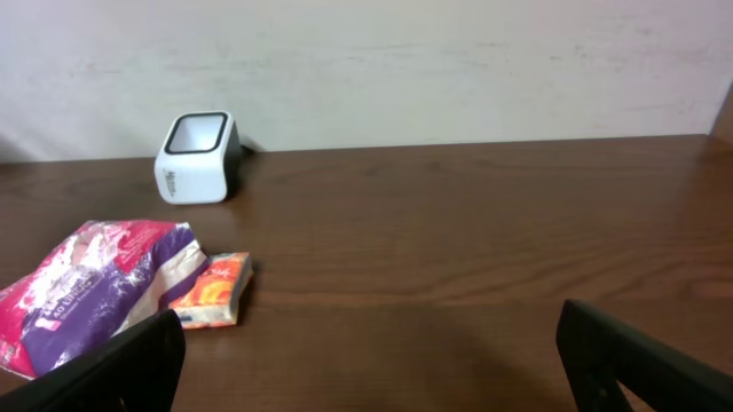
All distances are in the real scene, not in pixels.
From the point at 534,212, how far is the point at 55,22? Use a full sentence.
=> The distance separating the point at 534,212 and the point at 55,22 is roughly 68.9 cm.
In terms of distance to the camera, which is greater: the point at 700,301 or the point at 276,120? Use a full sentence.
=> Of the point at 700,301 and the point at 276,120, the more distant from the viewpoint is the point at 276,120.
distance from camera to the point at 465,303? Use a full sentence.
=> Judging by eye, the point at 465,303 is 31.5 cm from the camera.
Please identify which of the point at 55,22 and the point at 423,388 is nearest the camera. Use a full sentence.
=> Comparing the point at 55,22 with the point at 423,388, the nearer to the camera is the point at 423,388.
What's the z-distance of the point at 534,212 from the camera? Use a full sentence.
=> The scene depth at the point at 534,212 is 42.8 cm.
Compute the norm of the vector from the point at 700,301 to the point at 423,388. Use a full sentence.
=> A straight line from the point at 700,301 to the point at 423,388 would be 24.7 cm long.
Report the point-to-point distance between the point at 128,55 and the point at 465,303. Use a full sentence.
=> The 3D distance between the point at 128,55 and the point at 465,303 comes to 57.1 cm.
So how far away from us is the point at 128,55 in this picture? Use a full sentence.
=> The point at 128,55 sits 53.8 cm from the camera.
